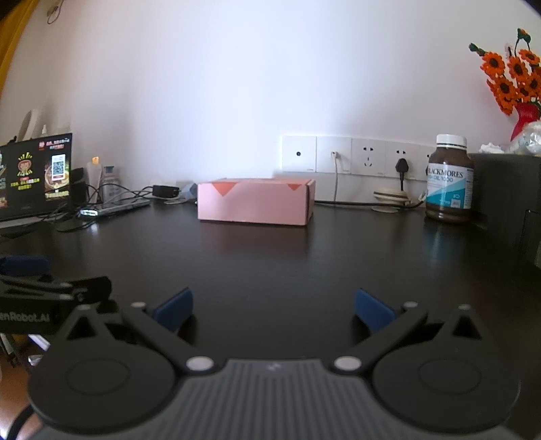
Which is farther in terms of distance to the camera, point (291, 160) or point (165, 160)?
point (165, 160)

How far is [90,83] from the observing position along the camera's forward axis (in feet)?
2.116

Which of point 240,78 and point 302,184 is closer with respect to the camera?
point 302,184

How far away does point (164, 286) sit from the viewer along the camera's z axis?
0.176m

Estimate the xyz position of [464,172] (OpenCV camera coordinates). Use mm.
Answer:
(338, -101, 342)

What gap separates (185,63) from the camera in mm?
578

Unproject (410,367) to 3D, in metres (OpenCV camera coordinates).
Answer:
(0.034, 0.034, 0.049)

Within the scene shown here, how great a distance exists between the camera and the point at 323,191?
591 millimetres

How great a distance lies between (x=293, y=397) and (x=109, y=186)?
830 millimetres

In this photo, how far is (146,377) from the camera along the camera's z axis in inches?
1.83

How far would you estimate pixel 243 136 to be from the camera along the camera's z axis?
1.981 ft

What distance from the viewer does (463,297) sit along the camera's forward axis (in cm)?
14.8

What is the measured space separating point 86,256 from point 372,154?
0.587 metres

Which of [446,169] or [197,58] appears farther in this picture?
[197,58]

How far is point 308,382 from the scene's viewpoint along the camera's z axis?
4.9cm

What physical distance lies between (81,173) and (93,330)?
82.5 centimetres

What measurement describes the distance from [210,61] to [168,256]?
1.958 feet
